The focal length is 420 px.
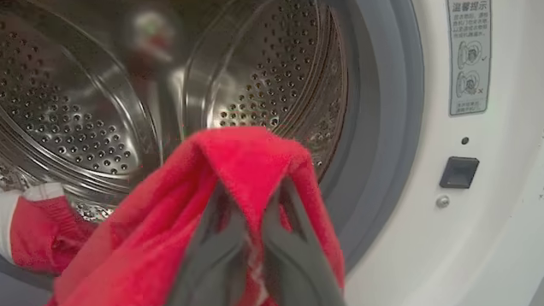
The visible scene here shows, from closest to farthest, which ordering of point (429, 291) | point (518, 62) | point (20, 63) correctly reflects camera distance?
point (518, 62), point (429, 291), point (20, 63)

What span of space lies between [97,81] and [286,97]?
10.09 inches

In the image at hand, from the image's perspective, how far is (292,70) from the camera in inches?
22.46

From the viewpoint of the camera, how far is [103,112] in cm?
55.2

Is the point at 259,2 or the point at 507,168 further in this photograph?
the point at 259,2

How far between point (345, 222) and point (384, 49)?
0.11 meters

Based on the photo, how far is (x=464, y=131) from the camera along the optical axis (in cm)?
25.8

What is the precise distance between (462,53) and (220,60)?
36.0 cm

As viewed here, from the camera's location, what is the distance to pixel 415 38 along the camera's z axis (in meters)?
0.22

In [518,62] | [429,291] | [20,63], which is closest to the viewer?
[518,62]

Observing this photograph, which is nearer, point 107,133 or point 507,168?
point 507,168

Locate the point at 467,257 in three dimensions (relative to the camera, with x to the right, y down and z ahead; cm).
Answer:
(13.5, 7.3, 29.3)

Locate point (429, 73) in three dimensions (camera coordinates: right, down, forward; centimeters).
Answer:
(8.9, -4.4, 23.6)

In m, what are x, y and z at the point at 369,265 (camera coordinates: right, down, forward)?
(0.067, 0.078, 0.291)

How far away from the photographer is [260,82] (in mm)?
570

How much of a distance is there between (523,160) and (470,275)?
0.289 ft

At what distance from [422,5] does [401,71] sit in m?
0.04

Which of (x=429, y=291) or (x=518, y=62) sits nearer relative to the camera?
(x=518, y=62)

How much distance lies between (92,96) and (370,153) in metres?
0.42

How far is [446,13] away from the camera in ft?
0.73

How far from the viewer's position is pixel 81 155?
1.892ft

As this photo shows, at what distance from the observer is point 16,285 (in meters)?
0.28

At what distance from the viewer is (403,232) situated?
0.932ft
